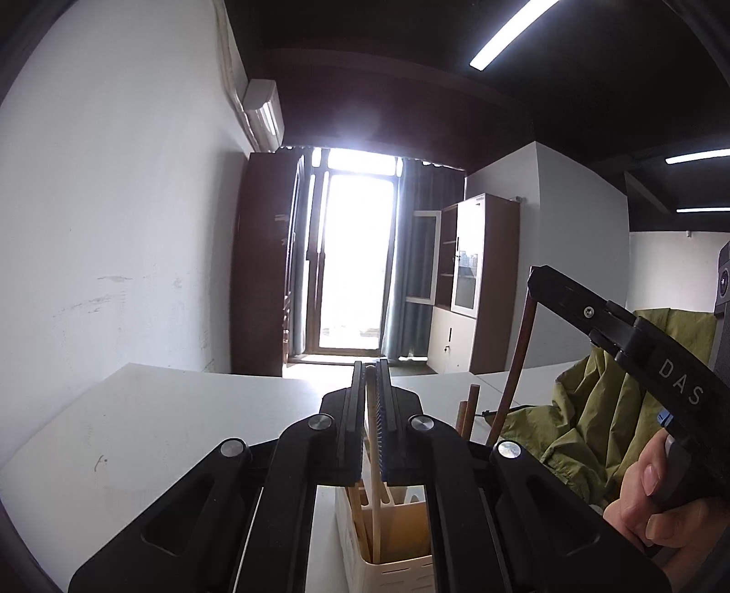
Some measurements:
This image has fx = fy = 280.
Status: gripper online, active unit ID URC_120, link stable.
Quick one: depth of the cream slotted utensil holder near (388, 538)?
0.17m.
Point (302, 219) farther than point (325, 438) by?
2.95m.
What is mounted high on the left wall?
It is a white air conditioner.
depth of the olive green jacket near (593, 411)
0.39m.
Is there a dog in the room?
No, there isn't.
checking depth order, point (469, 82) or the point near (160, 434) nearer the camera?
The point near (160, 434).
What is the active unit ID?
The active unit ID is URC_120.
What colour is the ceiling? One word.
Black
